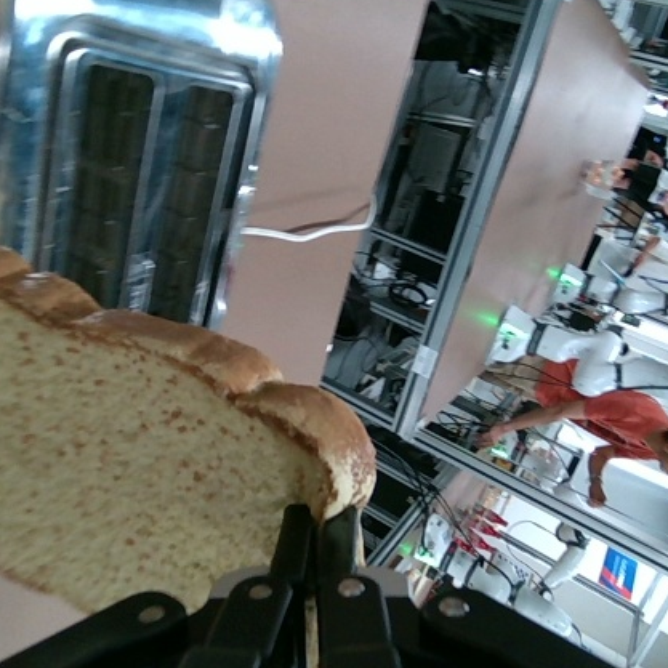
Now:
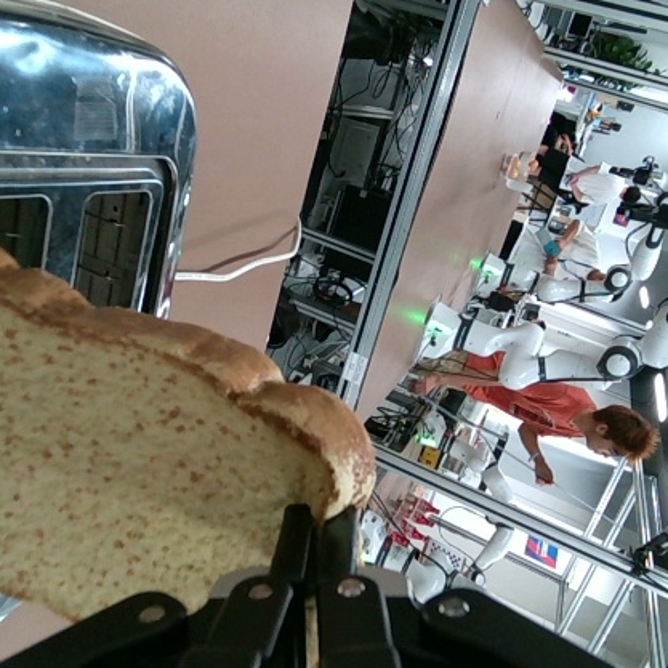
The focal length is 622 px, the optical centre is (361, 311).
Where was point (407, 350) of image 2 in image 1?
[478, 352]
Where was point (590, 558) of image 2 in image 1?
[667, 572]
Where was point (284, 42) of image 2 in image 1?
[363, 22]
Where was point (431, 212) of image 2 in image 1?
[506, 210]
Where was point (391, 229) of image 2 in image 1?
[464, 227]
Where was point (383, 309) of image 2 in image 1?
[453, 308]
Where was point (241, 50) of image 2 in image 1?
[323, 26]
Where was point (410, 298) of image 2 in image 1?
[483, 299]
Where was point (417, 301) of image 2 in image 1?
[489, 303]
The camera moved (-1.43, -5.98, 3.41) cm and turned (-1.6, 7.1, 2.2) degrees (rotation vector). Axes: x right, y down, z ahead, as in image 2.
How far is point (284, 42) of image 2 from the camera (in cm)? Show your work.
Match in image 1: (363, 22)
Lens distortion: small
Without the rotation = (363, 22) rotated by (1.6, -7.1, -2.2) degrees = (273, 0)
Disparity in y = 0 - 42 = -42 px
Pixels from centre = 0 - 311 = -311 px
Depth = (focal length * move down - pixels from centre * move ahead) / disparity = (622 * (-5.98) - (-311) * 3.41) / (-42) = (-3719.56 - (-1060.51)) / (-42) = -2659.05 / (-42) = 63.3 cm
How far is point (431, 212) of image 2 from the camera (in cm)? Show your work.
Match in image 1: (506, 210)
Lens distortion: small
Without the rotation = (506, 210) rotated by (1.6, -7.1, -2.2) degrees = (423, 190)
Disparity in y = 190 - 212 = -22 px
Pixels from centre = 190 - 311 = -121 px
Depth = (focal length * move down - pixels from centre * move ahead) / disparity = (622 * (-5.98) - (-121) * 3.41) / (-22) = (-3719.56 - (-412.61)) / (-22) = -3306.95 / (-22) = 150.3 cm
